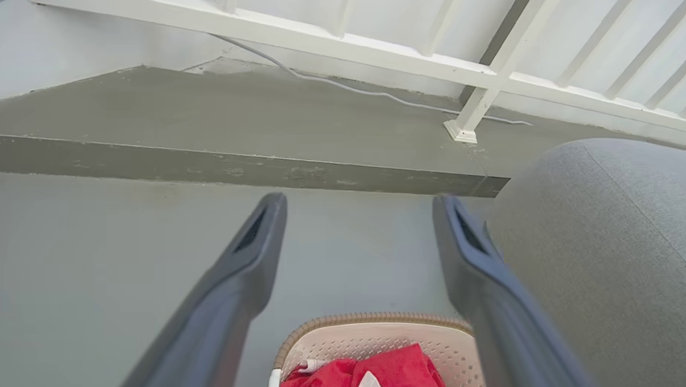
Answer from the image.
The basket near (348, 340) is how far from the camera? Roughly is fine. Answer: 44 centimeters
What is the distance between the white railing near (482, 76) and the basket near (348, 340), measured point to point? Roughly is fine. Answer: 62 centimeters
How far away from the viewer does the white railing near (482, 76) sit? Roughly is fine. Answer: 78 centimeters
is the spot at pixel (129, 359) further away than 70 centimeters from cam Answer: no
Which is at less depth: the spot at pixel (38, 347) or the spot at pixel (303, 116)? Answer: the spot at pixel (38, 347)
